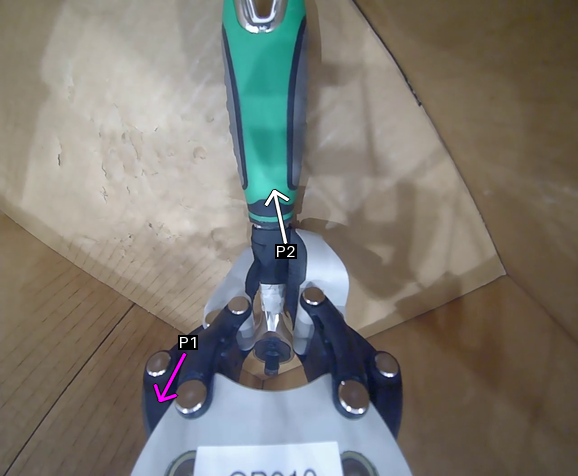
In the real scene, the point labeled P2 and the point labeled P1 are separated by 8.6 cm, point to point.
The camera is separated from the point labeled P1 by 6.0 cm.
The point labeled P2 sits 10.5 cm from the camera.
